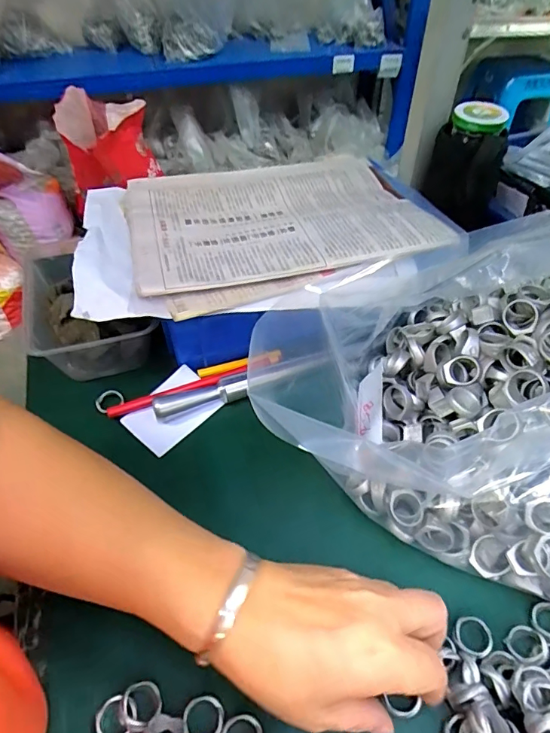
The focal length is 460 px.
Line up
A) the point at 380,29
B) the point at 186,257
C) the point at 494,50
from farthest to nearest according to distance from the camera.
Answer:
the point at 494,50
the point at 380,29
the point at 186,257

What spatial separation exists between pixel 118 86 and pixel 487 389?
2165 mm

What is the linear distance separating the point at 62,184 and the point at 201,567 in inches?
85.25

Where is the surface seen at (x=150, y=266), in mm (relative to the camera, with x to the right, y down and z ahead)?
(-105, -84, 389)

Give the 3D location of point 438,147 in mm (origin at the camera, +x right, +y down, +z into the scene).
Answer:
(163, -218, 462)

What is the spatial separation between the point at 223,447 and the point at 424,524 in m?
0.17

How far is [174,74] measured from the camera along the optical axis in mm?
1743

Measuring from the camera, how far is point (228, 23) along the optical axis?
142.0 cm

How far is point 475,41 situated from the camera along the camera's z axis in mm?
1423

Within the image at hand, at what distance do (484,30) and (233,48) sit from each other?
2.645 ft

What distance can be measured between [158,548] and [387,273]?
11.05 inches

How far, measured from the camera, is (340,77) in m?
1.61

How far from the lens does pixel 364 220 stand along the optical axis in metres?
0.44

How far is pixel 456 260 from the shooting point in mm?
389

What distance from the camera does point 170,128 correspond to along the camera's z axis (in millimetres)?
1796

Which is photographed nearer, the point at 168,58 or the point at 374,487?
the point at 374,487

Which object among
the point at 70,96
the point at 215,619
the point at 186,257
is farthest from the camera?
the point at 70,96

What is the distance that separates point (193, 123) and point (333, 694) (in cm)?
190.1

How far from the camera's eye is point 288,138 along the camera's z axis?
1.87 metres

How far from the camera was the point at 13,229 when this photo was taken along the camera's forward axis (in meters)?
1.61

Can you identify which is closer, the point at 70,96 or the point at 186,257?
the point at 186,257

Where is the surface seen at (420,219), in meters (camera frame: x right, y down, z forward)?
(0.130, -0.132, 0.416)

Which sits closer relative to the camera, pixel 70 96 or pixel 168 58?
pixel 168 58
